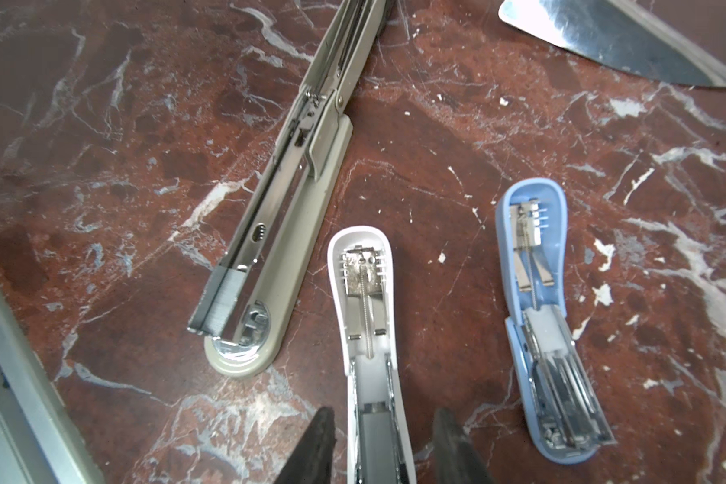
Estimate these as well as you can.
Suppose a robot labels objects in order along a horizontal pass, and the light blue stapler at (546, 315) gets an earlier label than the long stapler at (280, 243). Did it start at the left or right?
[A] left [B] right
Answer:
B
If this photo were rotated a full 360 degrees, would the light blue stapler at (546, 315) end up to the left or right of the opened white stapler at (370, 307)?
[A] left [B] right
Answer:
B
